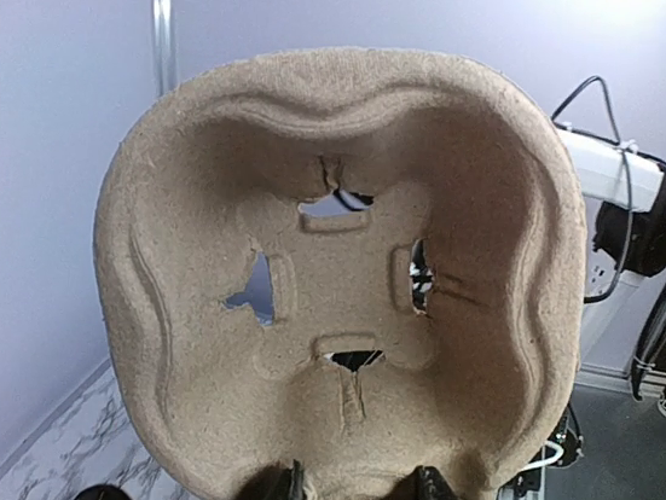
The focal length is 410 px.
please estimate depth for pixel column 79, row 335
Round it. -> 66 cm.
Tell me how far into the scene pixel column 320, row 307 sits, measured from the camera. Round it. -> 12 cm.
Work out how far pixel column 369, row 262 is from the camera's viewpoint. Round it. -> 11 cm.
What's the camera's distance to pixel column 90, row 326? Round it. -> 68 cm.
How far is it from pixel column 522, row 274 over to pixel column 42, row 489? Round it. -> 71 cm.
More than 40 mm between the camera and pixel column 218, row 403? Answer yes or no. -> Yes.
